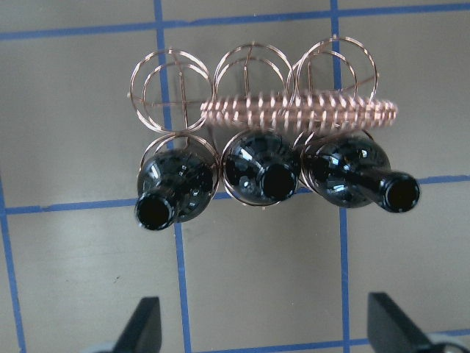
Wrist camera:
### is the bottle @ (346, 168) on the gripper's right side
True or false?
true

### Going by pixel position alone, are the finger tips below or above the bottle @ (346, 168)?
below

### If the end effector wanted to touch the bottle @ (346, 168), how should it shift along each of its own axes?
right by 87 mm, up by 52 mm, forward by 153 mm

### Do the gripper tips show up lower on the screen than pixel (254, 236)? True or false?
true

